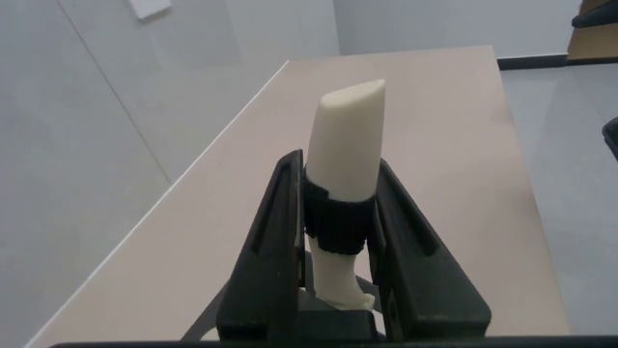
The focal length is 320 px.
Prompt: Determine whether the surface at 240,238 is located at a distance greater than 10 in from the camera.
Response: yep

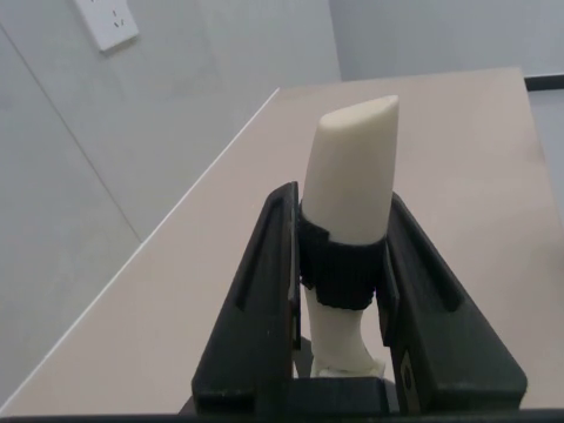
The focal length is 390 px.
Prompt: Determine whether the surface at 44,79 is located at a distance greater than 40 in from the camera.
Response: nope

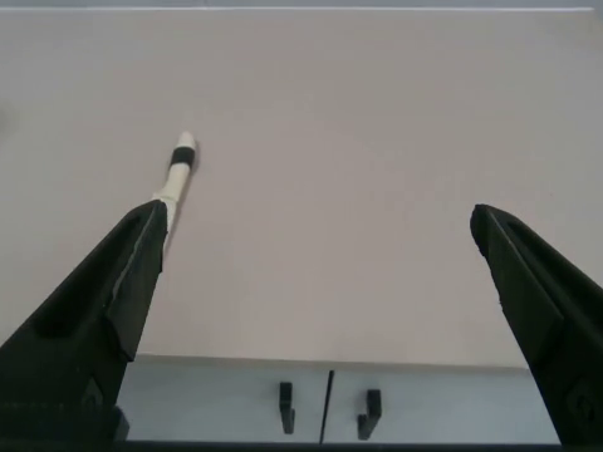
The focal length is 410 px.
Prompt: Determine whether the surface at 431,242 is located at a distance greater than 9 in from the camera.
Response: yep

